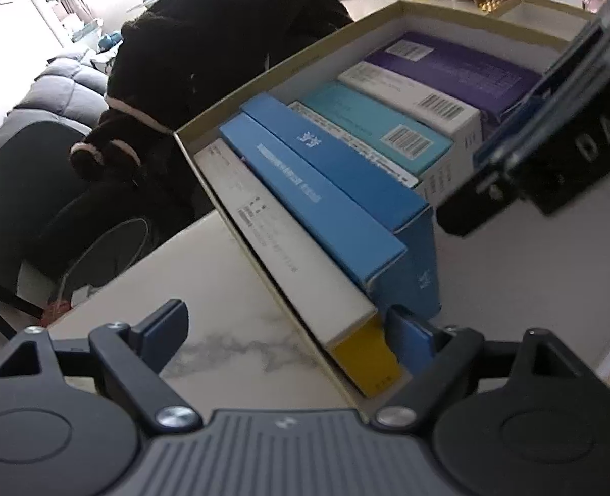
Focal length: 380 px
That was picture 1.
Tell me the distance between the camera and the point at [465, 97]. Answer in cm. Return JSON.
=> {"estimate_cm": 22.3}
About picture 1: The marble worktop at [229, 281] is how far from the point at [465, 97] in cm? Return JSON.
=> {"estimate_cm": 23.1}
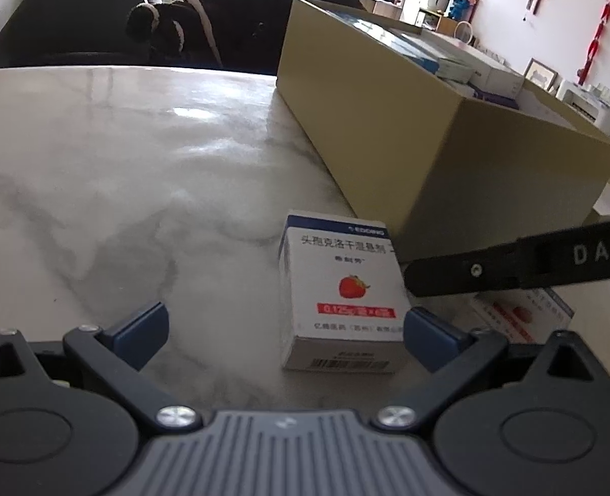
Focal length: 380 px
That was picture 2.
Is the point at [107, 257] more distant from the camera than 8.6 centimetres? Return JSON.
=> {"estimate": true}
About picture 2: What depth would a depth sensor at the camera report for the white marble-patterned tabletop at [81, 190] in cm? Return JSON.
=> {"estimate_cm": 20.3}
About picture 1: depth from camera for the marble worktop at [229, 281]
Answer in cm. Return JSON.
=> {"estimate_cm": 31.0}
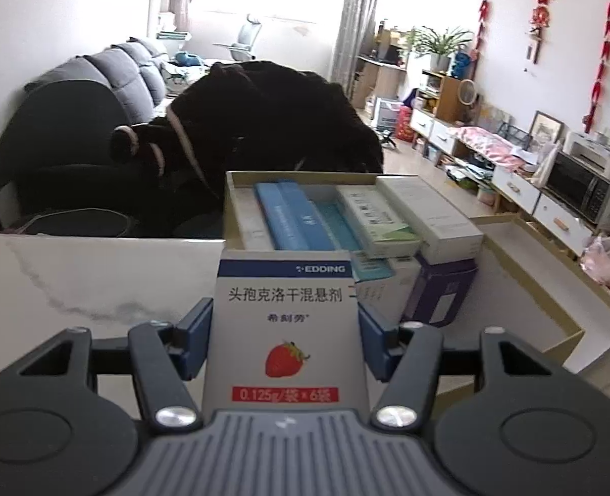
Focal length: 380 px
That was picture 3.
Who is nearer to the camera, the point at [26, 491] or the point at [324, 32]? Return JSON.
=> {"estimate": "point at [26, 491]"}
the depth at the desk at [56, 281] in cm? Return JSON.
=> {"estimate_cm": 33.7}
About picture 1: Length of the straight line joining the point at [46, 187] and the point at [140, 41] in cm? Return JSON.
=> {"estimate_cm": 45.2}
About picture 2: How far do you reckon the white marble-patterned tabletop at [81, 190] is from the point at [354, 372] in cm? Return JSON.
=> {"estimate_cm": 18.9}
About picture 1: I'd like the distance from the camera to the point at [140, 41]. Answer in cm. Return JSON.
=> {"estimate_cm": 67.2}
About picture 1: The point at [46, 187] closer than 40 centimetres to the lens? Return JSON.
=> {"estimate": false}
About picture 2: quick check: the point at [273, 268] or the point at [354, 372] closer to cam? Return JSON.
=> {"estimate": "point at [354, 372]"}
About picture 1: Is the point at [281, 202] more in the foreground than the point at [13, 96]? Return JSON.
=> {"estimate": true}
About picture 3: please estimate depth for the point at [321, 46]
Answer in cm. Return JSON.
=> {"estimate_cm": 416.6}
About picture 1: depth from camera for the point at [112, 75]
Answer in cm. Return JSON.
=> {"estimate_cm": 69.8}
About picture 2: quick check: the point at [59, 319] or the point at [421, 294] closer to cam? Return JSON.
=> {"estimate": "point at [59, 319]"}
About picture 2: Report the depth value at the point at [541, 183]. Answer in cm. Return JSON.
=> {"estimate_cm": 21.5}
